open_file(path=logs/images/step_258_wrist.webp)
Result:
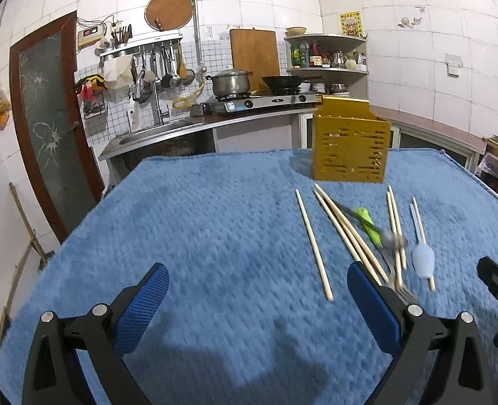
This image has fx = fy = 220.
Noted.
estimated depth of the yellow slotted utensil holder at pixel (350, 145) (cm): 37
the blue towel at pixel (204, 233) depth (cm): 31
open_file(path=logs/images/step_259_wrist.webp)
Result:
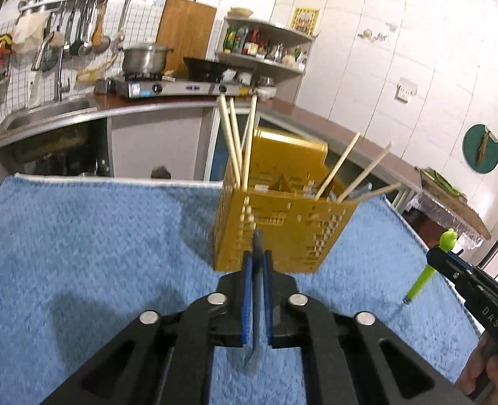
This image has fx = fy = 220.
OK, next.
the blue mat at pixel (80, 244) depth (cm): 23
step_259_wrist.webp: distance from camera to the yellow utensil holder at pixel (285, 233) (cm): 24
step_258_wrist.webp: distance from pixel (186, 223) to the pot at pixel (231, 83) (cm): 115
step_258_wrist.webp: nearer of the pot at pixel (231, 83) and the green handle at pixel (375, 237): green handle
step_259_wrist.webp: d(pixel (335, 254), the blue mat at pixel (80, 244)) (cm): 40
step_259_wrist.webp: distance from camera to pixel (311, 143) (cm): 27
